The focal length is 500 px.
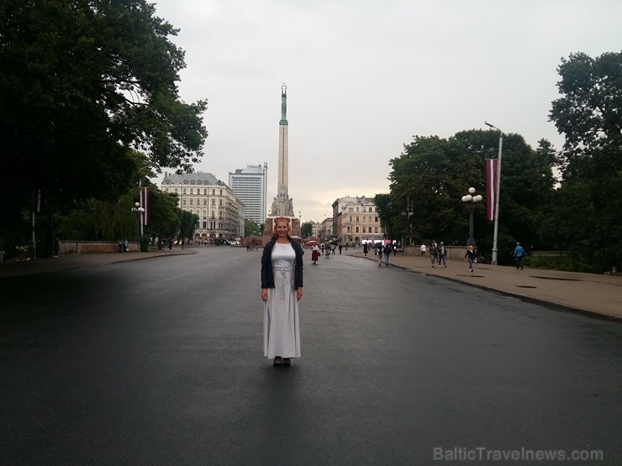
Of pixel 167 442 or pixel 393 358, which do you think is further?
pixel 393 358

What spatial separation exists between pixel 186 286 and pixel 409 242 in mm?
52232

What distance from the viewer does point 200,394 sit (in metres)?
5.14

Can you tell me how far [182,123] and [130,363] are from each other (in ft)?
52.5

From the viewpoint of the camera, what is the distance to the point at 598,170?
28.1 m

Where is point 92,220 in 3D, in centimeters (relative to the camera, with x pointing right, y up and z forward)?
(-2085, 121, 4794)

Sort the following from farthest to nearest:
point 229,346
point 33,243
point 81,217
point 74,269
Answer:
point 81,217
point 33,243
point 74,269
point 229,346

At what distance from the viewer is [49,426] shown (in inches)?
167

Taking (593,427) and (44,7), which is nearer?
(593,427)

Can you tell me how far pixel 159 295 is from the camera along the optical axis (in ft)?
45.5

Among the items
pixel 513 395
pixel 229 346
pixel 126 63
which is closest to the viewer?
pixel 513 395

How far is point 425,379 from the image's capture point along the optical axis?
5.79 m

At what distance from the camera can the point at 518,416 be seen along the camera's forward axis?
466 centimetres

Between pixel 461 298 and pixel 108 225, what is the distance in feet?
136

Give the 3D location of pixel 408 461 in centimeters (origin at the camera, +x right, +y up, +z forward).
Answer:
(72, -169, 370)

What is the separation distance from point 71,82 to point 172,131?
627 cm

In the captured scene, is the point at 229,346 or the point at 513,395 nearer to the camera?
the point at 513,395

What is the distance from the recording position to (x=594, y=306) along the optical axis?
12.8 meters

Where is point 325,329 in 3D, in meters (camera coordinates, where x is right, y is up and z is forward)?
(0.26, -1.74, 9.03)

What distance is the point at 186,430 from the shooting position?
419 centimetres

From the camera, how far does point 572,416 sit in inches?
184

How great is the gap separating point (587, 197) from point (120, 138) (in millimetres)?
27591

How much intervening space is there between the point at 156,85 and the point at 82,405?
16.2 m
